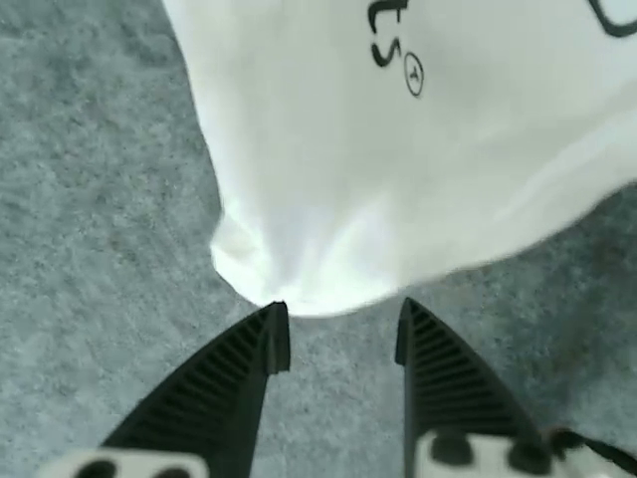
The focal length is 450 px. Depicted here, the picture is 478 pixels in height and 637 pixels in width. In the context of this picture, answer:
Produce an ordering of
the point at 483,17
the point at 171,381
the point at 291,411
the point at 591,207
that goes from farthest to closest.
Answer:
the point at 291,411
the point at 591,207
the point at 483,17
the point at 171,381

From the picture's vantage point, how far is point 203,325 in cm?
18.0

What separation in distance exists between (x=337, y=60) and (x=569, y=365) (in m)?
0.153

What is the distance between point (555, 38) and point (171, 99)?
12.3cm

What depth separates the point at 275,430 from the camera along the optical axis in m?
0.200

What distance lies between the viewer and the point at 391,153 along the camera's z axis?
0.505 ft

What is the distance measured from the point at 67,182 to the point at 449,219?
5.36 inches

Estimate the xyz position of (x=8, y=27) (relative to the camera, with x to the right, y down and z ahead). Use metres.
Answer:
(-0.096, -0.067, 0.139)

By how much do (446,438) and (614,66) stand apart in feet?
0.435

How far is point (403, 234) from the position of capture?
0.164 m

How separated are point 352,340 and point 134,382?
9.4 cm

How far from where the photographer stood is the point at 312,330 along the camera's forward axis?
0.591 feet

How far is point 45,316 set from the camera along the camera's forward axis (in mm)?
179

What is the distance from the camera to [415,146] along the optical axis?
15.3 centimetres

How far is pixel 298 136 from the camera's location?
152 mm

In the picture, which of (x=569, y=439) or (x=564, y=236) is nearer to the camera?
(x=564, y=236)

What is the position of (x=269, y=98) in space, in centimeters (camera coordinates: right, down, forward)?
(-1.6, -4.7, 14.7)

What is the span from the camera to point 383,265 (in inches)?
6.64

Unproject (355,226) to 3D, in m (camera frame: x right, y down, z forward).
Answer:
(0.014, -0.005, 0.163)

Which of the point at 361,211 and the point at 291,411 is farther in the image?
the point at 291,411

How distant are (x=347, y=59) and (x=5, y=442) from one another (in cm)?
22.3

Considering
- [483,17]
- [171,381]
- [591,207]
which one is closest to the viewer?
[171,381]

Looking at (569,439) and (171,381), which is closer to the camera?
(171,381)
